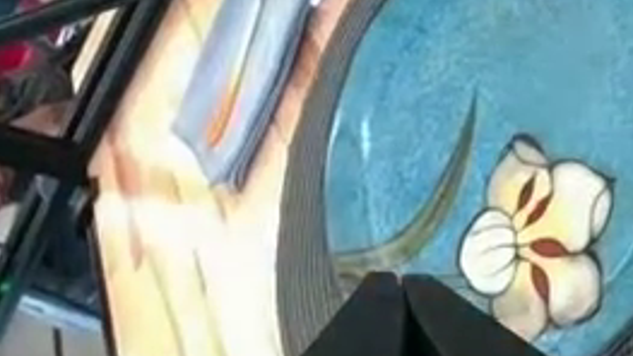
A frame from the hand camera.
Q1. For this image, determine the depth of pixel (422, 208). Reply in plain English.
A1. The estimated depth of pixel (422, 208) from the camera is 15 inches.

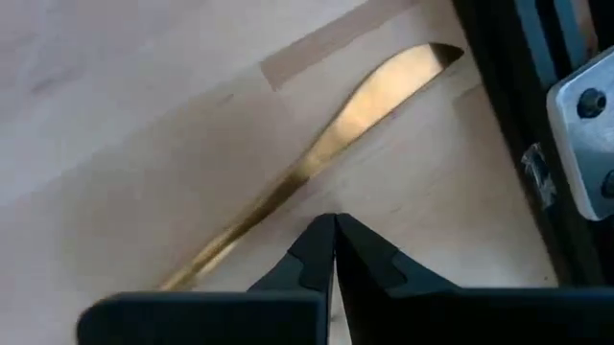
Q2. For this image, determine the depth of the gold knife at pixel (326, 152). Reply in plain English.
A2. The estimated depth of the gold knife at pixel (326, 152) from the camera is 4 inches.

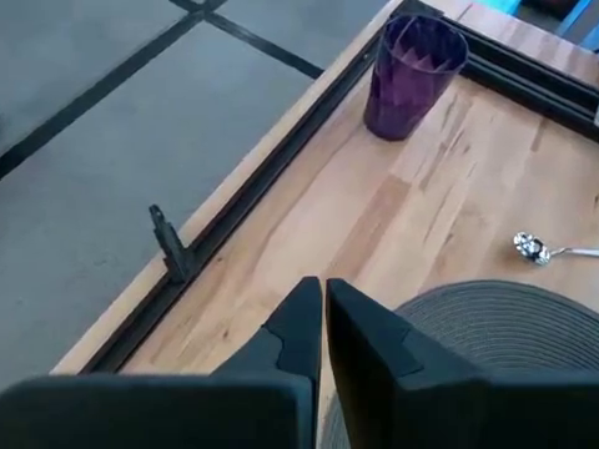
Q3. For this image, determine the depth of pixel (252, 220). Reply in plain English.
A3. The estimated depth of pixel (252, 220) from the camera is 16 inches.

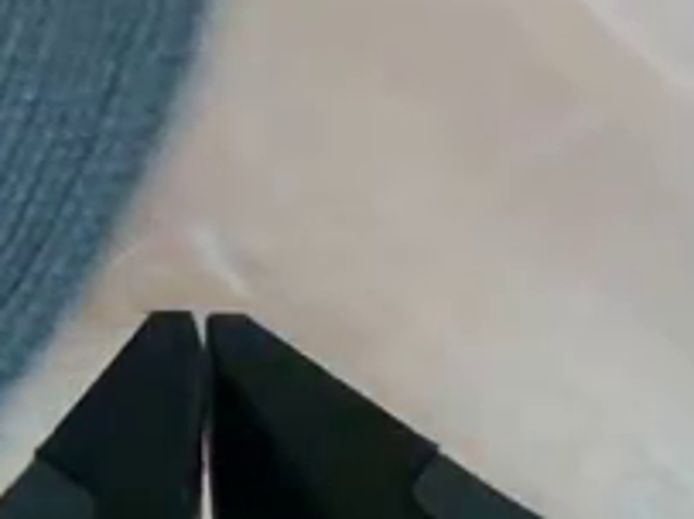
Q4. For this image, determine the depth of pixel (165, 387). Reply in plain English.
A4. The estimated depth of pixel (165, 387) from the camera is 3 inches.

